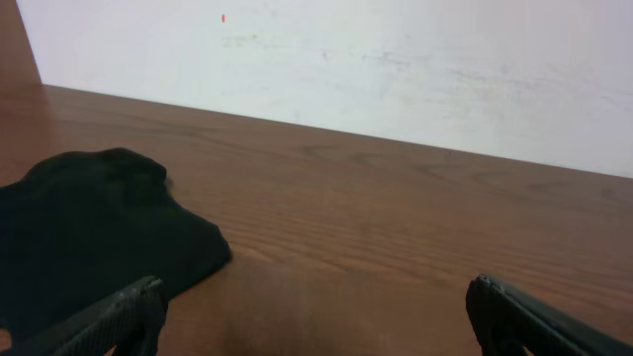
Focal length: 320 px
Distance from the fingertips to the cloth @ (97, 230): 24.2 centimeters.
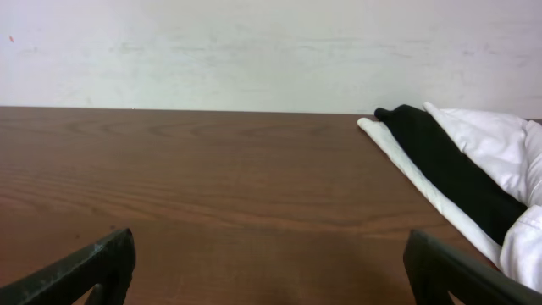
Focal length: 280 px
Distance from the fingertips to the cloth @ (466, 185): 36.6 centimeters.
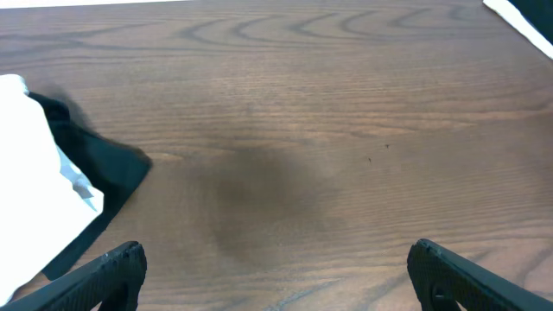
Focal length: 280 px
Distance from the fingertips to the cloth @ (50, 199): 25.4 centimeters.
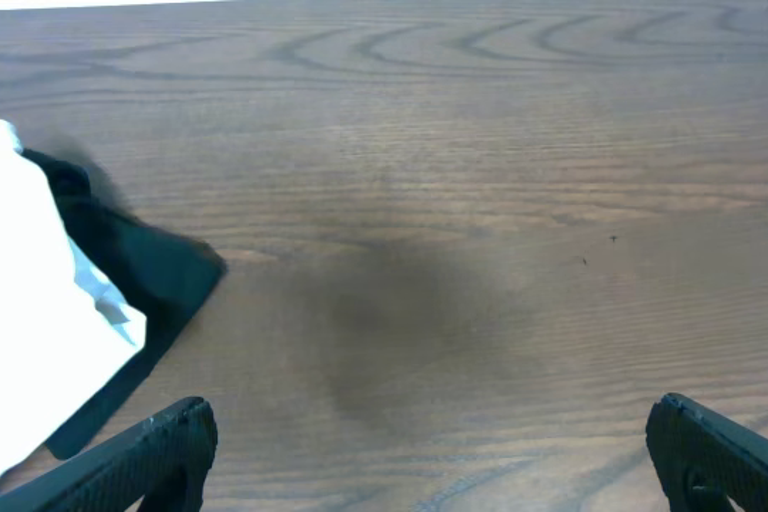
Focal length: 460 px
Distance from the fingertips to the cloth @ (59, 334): 25.4 centimeters.
